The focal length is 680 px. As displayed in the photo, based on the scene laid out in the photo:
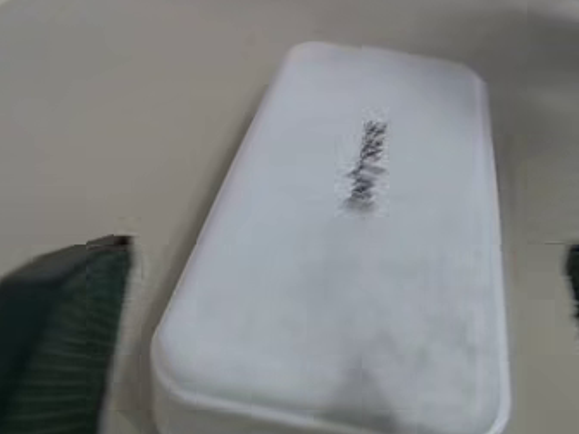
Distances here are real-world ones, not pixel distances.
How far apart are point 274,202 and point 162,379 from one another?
0.224ft

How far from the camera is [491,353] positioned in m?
0.161

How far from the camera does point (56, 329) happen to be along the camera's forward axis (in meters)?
0.072

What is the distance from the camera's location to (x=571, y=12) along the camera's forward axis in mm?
417

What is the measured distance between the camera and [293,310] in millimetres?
169

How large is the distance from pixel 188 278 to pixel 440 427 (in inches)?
2.87

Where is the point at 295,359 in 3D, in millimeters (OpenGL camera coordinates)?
(2, -33, -158)

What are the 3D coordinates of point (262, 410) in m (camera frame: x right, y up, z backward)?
(-0.006, -0.043, -0.151)

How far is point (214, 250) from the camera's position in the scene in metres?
0.185

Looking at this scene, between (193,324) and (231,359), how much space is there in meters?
0.013

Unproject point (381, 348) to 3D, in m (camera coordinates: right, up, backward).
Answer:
(0.022, -0.031, -0.160)

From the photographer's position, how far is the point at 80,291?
0.263 feet

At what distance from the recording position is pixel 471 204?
20.8cm

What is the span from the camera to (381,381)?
15.3 centimetres

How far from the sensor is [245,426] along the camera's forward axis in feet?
0.508

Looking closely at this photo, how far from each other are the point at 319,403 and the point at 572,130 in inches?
8.44

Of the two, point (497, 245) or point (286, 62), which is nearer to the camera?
point (497, 245)

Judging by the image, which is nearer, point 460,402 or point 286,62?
point 460,402

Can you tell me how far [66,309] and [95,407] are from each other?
1.7cm
